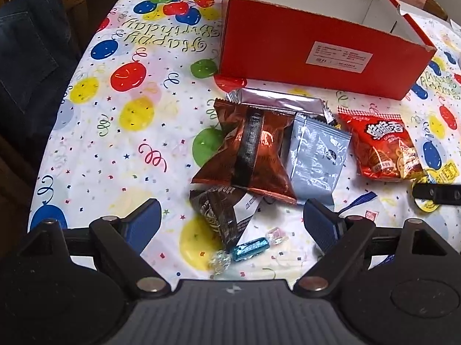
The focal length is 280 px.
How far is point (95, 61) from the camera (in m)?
0.330
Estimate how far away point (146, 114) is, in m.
0.290
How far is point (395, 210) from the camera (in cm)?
25.9
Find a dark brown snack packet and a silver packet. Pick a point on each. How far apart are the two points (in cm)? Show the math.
Dark brown snack packet: pixel (246, 161), depth ≈ 22.3 cm
Silver packet: pixel (279, 102), depth ≈ 29.9 cm
Difference in the image plane ≈ 7.1 cm
Depth difference = 29.9 - 22.3 = 7.6 cm
Straight-line distance = √(difference in the image plane² + depth difference²) = √(7.1² + 7.6²) = 10.4 cm
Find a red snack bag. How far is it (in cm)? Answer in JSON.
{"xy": [386, 153], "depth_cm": 26.2}
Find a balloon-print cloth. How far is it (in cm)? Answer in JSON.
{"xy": [136, 128], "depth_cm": 27.7}
